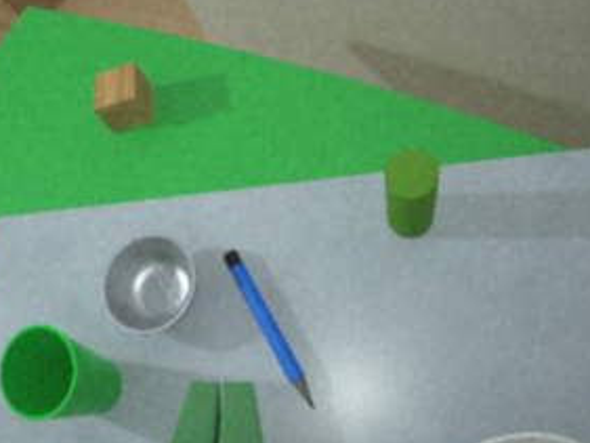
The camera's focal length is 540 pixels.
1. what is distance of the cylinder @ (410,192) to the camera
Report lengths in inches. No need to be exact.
14
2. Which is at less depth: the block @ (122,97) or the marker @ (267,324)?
marker
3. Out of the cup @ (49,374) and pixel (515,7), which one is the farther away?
pixel (515,7)
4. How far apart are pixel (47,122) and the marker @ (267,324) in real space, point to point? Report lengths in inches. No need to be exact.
14
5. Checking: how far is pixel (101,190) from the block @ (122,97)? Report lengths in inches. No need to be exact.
4
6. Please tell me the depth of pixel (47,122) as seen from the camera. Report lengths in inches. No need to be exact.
21
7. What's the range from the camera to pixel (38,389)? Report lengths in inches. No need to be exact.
15
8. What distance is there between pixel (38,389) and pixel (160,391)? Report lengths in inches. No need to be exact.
4
